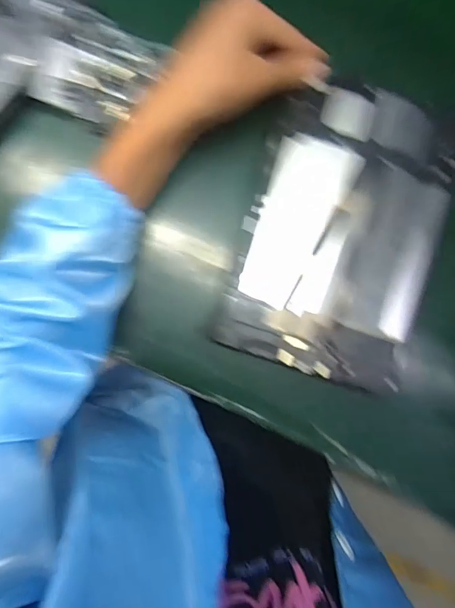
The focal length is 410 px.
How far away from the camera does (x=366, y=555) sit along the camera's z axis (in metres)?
0.41

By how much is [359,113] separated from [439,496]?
0.38 m

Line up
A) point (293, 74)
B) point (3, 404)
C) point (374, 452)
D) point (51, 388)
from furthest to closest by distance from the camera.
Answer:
1. point (374, 452)
2. point (293, 74)
3. point (51, 388)
4. point (3, 404)

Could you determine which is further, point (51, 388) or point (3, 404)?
point (51, 388)

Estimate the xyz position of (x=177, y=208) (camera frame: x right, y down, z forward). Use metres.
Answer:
(-0.053, -0.099, 0.423)

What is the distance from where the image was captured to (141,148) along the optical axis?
0.948ft

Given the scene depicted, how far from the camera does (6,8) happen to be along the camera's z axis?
12.68 inches

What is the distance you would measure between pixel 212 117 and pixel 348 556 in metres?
0.40

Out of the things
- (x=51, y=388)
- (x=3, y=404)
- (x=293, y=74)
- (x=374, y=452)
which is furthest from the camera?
(x=374, y=452)

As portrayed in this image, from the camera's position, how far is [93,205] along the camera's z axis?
0.911 feet

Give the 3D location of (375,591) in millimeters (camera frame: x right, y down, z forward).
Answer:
(121, 238, 361)

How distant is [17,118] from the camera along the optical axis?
13.01 inches

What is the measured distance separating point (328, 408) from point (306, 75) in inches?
15.75

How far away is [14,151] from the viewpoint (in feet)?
1.13

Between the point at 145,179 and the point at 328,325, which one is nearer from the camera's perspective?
the point at 145,179

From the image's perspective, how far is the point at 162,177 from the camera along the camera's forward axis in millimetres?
307

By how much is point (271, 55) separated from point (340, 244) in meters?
0.15

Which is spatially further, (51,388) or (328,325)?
(328,325)

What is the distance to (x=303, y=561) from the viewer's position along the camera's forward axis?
302mm

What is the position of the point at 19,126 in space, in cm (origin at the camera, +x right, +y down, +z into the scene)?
(-17.7, -15.1, 33.5)

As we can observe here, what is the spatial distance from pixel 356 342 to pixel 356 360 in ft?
0.05

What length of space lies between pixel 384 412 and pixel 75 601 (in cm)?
39.6

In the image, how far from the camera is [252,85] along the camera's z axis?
303mm
